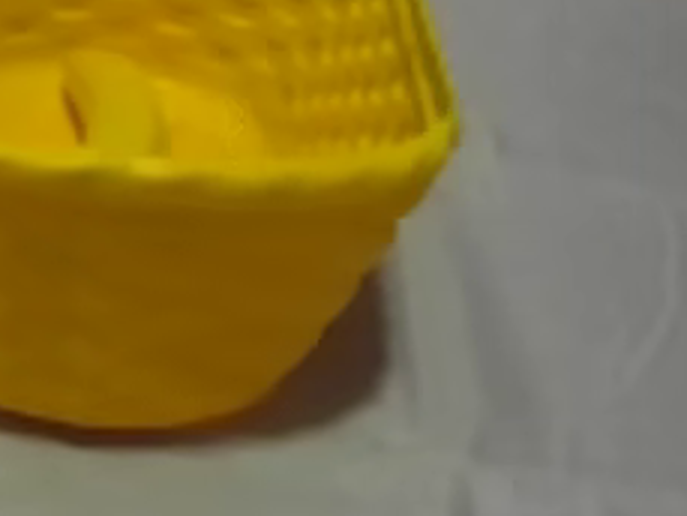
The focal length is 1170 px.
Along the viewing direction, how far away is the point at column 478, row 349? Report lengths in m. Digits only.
0.400

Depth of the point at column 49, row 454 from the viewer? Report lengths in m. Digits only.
0.322

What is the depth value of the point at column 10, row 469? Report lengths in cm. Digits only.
31.5

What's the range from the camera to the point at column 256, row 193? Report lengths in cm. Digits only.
27.0

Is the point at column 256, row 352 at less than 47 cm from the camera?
Yes

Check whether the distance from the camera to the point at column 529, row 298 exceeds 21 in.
No

